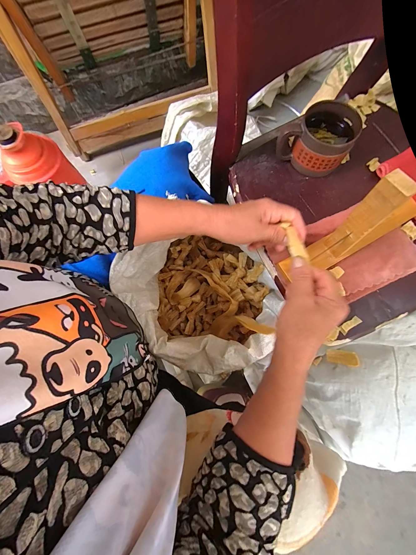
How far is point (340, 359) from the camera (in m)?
0.498
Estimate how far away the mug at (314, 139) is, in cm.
41.9
